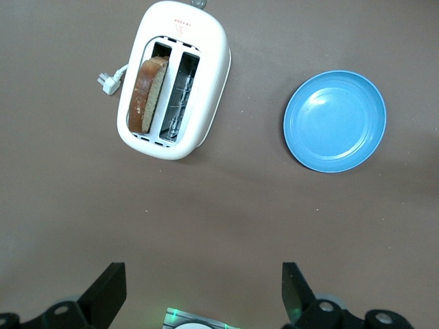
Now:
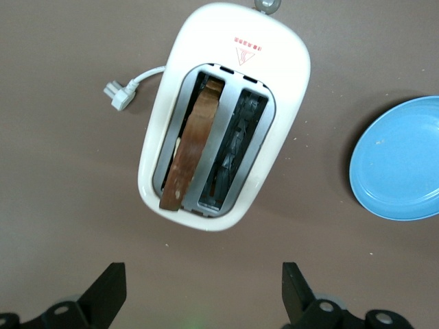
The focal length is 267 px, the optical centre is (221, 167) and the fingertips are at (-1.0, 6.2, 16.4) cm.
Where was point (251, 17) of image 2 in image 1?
[184, 7]
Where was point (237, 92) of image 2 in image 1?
[180, 55]
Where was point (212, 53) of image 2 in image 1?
[161, 29]
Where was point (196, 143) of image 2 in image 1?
[148, 74]
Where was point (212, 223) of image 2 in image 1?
[169, 150]
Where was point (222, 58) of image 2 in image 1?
[168, 32]
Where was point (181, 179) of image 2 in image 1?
[140, 98]
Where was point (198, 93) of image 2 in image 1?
[155, 58]
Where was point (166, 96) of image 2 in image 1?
[134, 60]
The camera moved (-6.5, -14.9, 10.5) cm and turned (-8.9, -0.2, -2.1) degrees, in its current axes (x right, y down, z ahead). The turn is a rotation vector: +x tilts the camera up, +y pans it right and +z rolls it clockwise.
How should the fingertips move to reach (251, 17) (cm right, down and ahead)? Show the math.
In image 1: (184, 7)
Lens distortion: small
Without the rotation = (184, 7) rotated by (8.9, 0.2, 2.1) degrees = (188, -57)
Disparity in y = -57 - 17 = -74 px
Pixels from centre = -57 - 167 = -224 px
Depth = (focal length × move down - pixels from centre × move ahead) / disparity = (267 × (-14.9) - (-224) × 10.5) / (-74) = (-3978.3 - (-2352)) / (-74) = -1626.3 / (-74) = 22.0 cm
Right of the camera = (x - centre x) × depth / focal length = (251 - 221) × 22.0 / 267 = 2.5 cm
Down from the camera = (y - centre y) × depth / focal length = (17 - 167) × 22.0 / 267 = -12.4 cm
Offset = (right, down, depth) - fingertips = (2.5, -12.4, 22.0) - (-1.0, 6.2, 16.4) = (3.5, -18.6, 5.6) cm
Between the fingers? no
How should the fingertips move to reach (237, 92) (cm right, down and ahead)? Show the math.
In image 1: (180, 55)
Lens distortion: small
Without the rotation = (180, 55) rotated by (8.9, 0.2, 2.1) degrees = (183, 1)
Disparity in y = 1 - 92 = -91 px
Pixels from centre = 1 - 167 = -166 px
Depth = (focal length × move down - pixels from centre × move ahead) / disparity = (267 × (-14.9) - (-166) × 10.5) / (-91) = (-3978.3 - (-1743)) / (-91) = -2235.3 / (-91) = 24.6 cm
Right of the camera = (x - centre x) × depth / focal length = (237 - 221) × 24.6 / 267 = 1.5 cm
Down from the camera = (y - centre y) × depth / focal length = (92 - 167) × 24.6 / 267 = -6.9 cm
Offset = (right, down, depth) - fingertips = (1.5, -6.9, 24.6) - (-1.0, 6.2, 16.4) = (2.5, -13.1, 8.2) cm
Between the fingers? no
